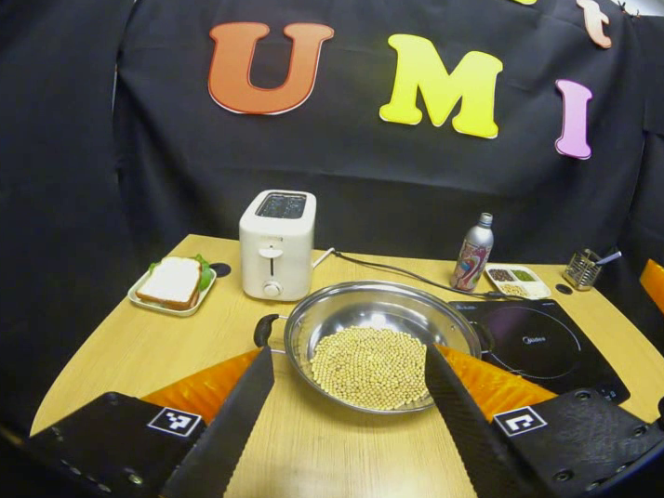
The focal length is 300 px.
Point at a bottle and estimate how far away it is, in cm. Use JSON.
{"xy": [474, 252], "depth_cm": 52.5}
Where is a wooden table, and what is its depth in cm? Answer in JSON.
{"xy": [153, 350], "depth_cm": 30.2}
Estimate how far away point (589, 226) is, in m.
0.770
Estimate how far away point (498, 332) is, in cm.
39.0
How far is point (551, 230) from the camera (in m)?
0.825
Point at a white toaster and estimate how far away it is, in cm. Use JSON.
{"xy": [277, 243], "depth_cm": 43.1}
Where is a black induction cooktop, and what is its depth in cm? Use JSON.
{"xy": [544, 341], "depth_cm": 36.5}
